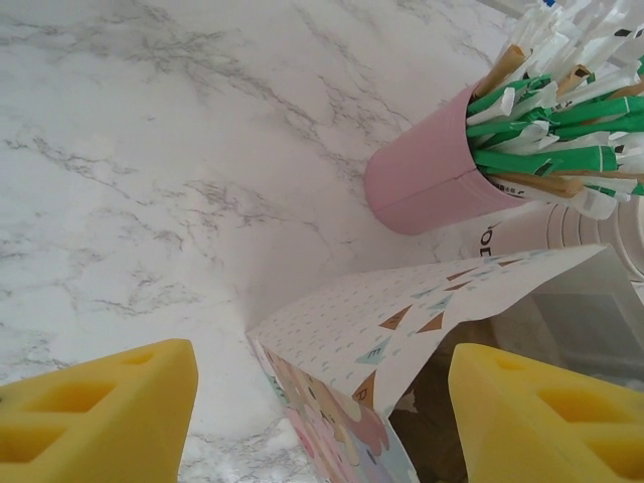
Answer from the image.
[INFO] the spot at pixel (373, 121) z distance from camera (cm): 44
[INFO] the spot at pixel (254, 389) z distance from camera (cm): 35
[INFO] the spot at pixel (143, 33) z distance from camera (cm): 36
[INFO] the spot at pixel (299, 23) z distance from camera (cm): 42
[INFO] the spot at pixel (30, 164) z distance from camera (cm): 32
